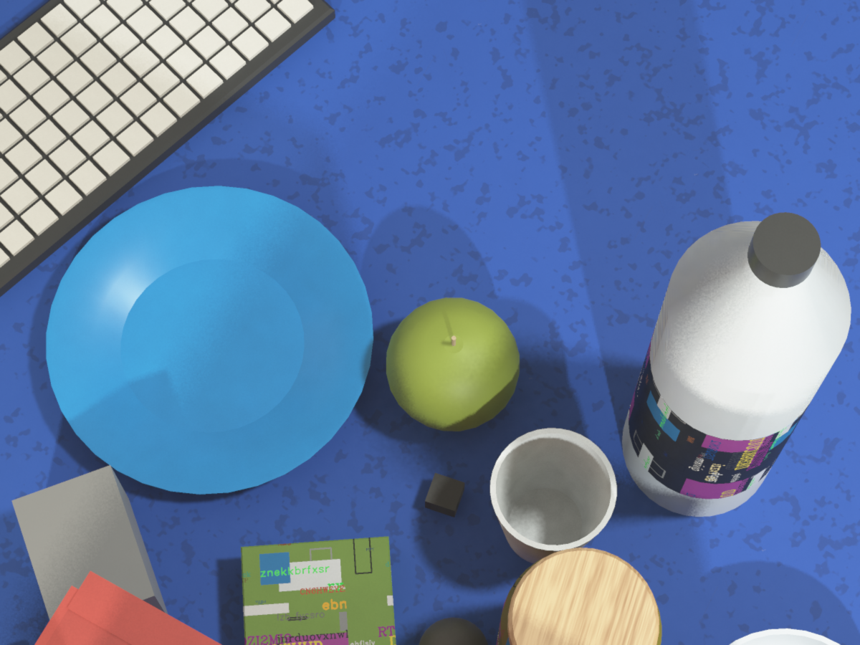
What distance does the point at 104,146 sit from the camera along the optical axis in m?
1.216

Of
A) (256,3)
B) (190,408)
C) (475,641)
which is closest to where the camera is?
(475,641)

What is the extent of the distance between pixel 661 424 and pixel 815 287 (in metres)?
0.164

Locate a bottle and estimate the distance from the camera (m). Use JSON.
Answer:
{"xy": [734, 362], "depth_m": 0.924}

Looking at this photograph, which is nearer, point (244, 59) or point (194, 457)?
point (194, 457)

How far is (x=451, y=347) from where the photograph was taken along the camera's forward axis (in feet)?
3.646

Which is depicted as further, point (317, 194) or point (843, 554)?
point (317, 194)

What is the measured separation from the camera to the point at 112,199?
3.978ft

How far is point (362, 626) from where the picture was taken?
110.2 centimetres

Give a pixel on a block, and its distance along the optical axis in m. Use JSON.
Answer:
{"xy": [85, 538], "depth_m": 1.074}

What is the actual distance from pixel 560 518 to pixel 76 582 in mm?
279

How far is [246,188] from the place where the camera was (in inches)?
47.27

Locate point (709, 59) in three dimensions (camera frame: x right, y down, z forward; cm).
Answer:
(17.7, -16.6, 125.3)

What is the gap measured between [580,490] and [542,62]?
0.287 metres

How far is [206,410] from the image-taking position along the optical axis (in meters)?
1.169

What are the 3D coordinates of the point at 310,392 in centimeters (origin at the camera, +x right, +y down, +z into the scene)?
(-7.0, 4.1, 116.7)

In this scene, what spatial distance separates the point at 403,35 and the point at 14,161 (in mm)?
256

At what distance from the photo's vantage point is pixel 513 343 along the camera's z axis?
44.63 inches

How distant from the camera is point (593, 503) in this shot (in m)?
1.117
